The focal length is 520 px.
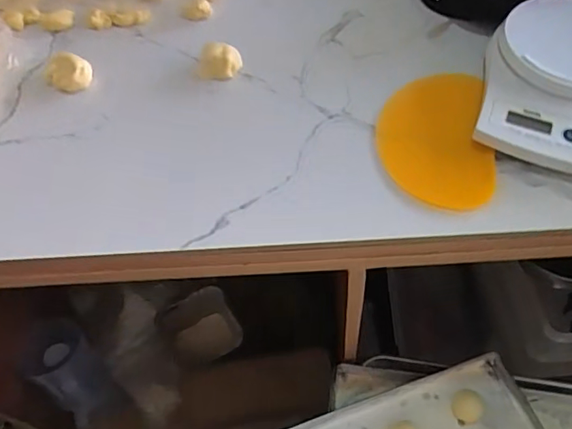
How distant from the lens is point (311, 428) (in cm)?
58.0

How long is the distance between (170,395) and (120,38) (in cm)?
58.4

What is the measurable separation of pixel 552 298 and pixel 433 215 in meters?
0.37

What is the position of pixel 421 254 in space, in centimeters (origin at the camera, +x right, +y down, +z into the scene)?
(11.1, 3.3, 41.6)

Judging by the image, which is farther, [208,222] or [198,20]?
[198,20]

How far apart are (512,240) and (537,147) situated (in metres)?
0.08

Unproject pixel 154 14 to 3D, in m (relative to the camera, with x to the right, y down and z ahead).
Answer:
(-0.141, -0.217, 0.567)

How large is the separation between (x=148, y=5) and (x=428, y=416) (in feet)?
1.82

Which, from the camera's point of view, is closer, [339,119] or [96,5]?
[339,119]

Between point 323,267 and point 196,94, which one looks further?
point 196,94

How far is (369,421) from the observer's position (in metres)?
0.58

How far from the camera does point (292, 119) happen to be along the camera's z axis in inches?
18.54

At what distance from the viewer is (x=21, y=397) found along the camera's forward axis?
85.6cm

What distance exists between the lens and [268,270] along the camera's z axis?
43.5cm

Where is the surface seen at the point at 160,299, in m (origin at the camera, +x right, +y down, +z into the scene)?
(-0.220, 0.150, 0.937)

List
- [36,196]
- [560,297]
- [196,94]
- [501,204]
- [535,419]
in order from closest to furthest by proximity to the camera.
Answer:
[501,204] → [36,196] → [196,94] → [535,419] → [560,297]

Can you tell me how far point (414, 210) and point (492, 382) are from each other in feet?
1.08

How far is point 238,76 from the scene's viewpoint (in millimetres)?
505

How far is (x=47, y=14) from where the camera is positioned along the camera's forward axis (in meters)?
0.55

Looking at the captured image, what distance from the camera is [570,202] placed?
1.319 feet

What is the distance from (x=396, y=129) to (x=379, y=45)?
11.1 cm

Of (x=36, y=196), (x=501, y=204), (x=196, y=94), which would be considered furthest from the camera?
(x=196, y=94)

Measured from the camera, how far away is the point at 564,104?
42.0cm
